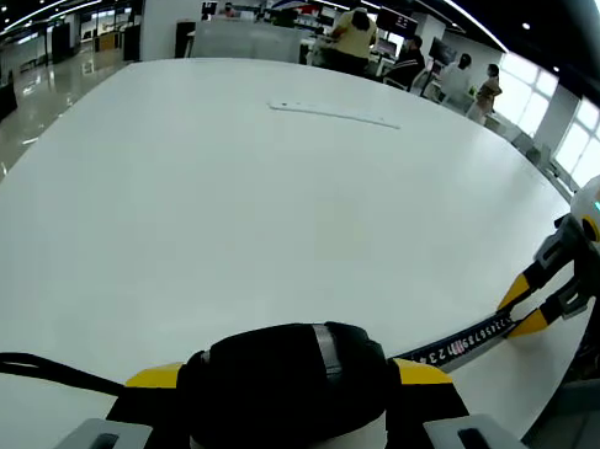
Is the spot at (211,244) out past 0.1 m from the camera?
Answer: yes
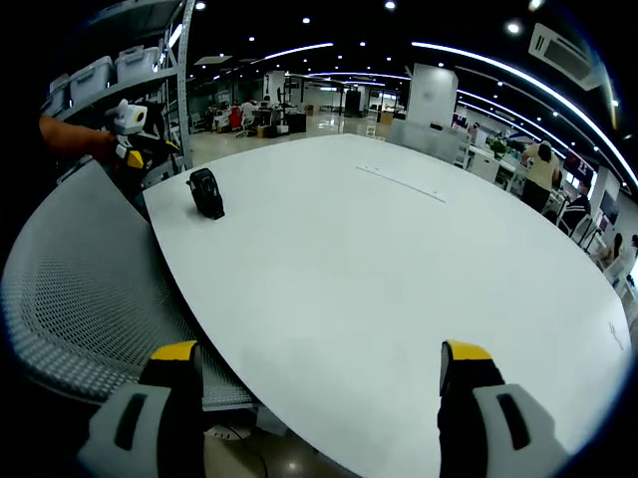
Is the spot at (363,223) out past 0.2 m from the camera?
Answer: yes
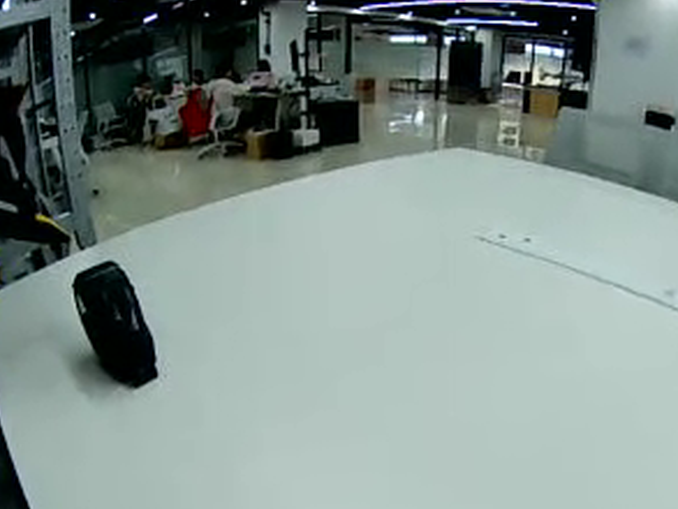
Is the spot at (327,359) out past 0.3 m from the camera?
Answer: yes
